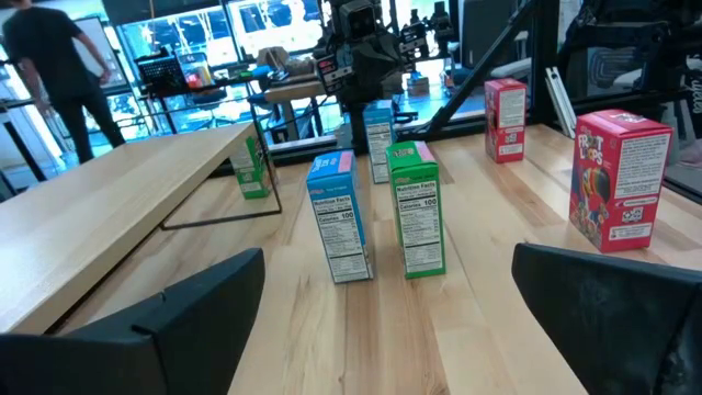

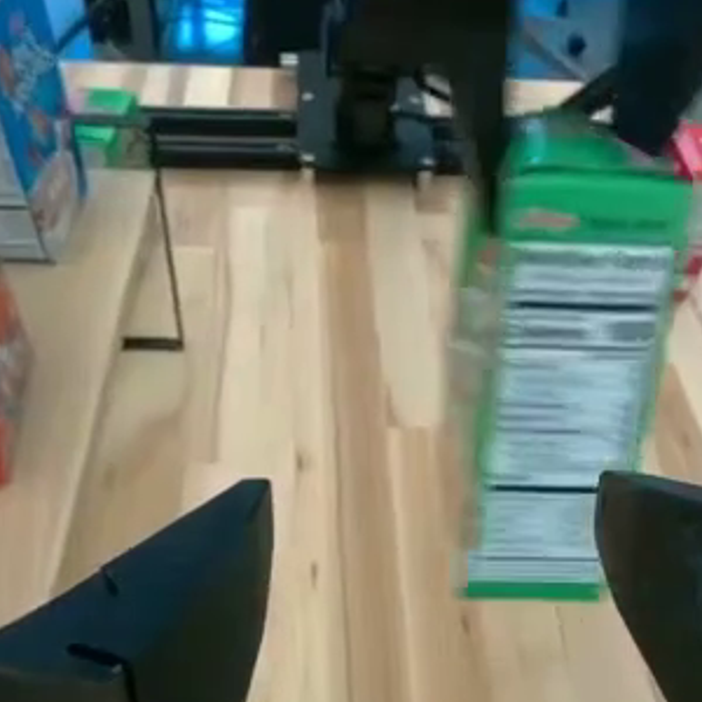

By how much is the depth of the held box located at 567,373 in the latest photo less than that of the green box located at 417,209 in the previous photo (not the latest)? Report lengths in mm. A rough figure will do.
135 mm.
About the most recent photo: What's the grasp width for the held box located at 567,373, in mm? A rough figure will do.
48 mm.
